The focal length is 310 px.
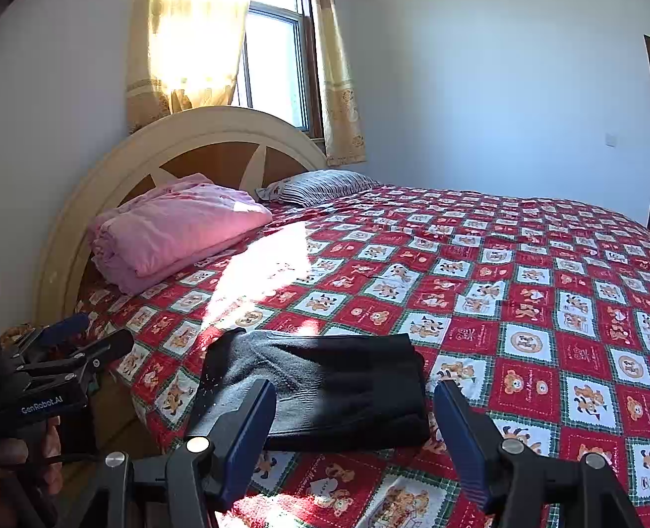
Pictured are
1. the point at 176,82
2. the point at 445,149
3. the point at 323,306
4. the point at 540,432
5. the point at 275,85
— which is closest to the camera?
the point at 540,432

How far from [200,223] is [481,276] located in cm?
76.9

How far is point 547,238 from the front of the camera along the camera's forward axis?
0.754 meters

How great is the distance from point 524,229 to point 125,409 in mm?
1396

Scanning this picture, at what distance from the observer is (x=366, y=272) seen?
657 mm

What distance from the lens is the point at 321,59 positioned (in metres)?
1.761

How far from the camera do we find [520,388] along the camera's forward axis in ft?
0.973

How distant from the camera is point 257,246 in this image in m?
0.909

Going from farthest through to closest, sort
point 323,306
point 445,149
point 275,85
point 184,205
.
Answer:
point 445,149 > point 275,85 > point 184,205 > point 323,306

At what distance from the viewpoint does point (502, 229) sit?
0.857 metres

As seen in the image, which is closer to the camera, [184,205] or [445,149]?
[184,205]

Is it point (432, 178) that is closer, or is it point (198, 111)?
point (198, 111)

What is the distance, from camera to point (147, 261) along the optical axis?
71.5cm

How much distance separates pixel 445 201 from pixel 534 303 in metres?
0.915

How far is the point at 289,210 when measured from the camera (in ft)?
4.383

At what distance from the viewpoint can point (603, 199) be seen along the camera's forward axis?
1.562 m

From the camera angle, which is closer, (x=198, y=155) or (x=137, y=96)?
(x=137, y=96)

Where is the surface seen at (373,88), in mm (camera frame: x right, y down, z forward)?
(364, -1499, 2255)

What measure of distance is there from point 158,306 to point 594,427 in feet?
2.744

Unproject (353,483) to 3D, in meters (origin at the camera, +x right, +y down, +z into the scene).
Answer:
(0.025, 0.216, 0.246)

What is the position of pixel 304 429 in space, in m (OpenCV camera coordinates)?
(-0.024, 0.168, 0.280)

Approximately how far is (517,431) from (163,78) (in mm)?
1571

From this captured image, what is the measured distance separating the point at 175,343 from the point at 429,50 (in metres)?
2.535
